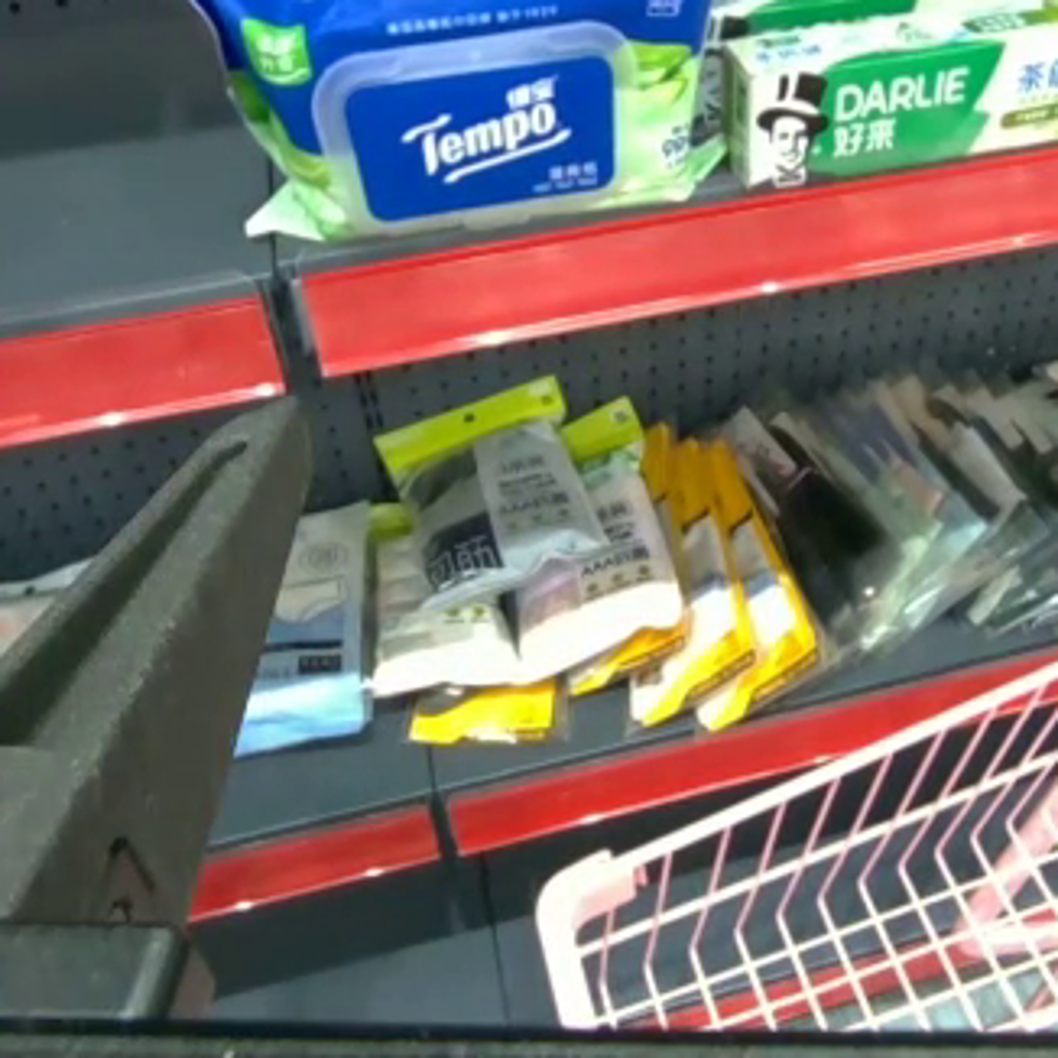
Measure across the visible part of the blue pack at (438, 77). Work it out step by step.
Real size: about 16.8 cm
Opposite edges: (234, 98), (699, 52)
Apparent size = sqrt((699 - 234)^2 + (98 - 52)^2) = 467 px
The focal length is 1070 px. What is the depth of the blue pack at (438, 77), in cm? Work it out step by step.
Depth = focal length * real size / apparent size = 1070 * 16.8 / 467 = 38.5 cm
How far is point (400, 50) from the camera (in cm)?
36.1
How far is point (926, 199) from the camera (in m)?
0.456
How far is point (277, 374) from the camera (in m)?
0.420
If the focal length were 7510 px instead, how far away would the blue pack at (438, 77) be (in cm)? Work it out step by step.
Depth = focal length * real size / apparent size = 7510 * 16.8 / 467 = 270.2 cm
